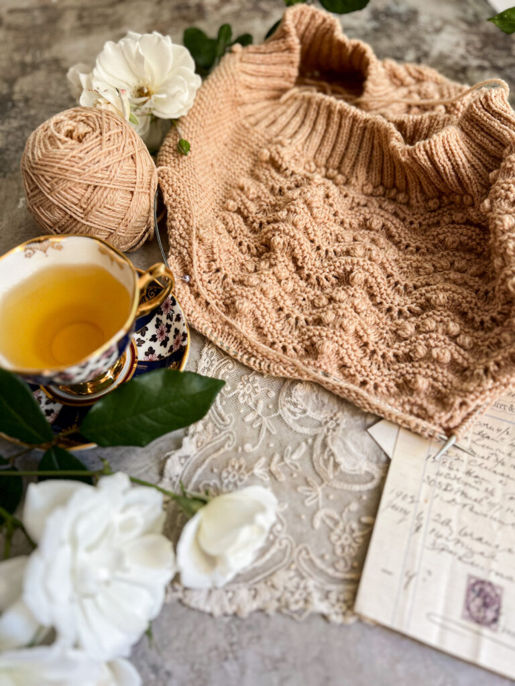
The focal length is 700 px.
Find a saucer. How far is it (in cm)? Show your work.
Position in the image: (140, 358)
Endpoints: (17, 441), (182, 314)
Apparent size = √((182 - 17)² + (441 - 314)²) = 208 px
Real size ≈ 11.9 cm
Depth = focal length × real size / apparent size = 700 × 11.9 / 208 = 40.0 cm
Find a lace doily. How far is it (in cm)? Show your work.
Position in the image: (299, 479)
Endpoints: (212, 346), (330, 620)
Apparent size = √((330 - 212)² + (620 - 346)²) = 298 px
Real size ≈ 15.7 cm
Depth = focal length × real size / apparent size = 700 × 15.7 / 298 = 36.9 cm
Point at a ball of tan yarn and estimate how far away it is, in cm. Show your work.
Position in the image: (90, 177)
Endpoints: (39, 126), (150, 237)
Apparent size = √((150 - 39)² + (237 - 126)²) = 157 px
Real size ≈ 8.9 cm
Depth = focal length × real size / apparent size = 700 × 8.9 / 157 = 39.7 cm
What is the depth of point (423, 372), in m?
0.381
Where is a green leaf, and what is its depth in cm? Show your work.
Position in the image: (150, 407)
Endpoints: (80, 431), (223, 381)
Apparent size = √((223 - 80)² + (431 - 381)²) = 151 px
Real size ≈ 7.5 cm
Depth = focal length × real size / apparent size = 700 × 7.5 / 151 = 34.8 cm
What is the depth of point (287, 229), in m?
0.423
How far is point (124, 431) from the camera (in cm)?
34.3
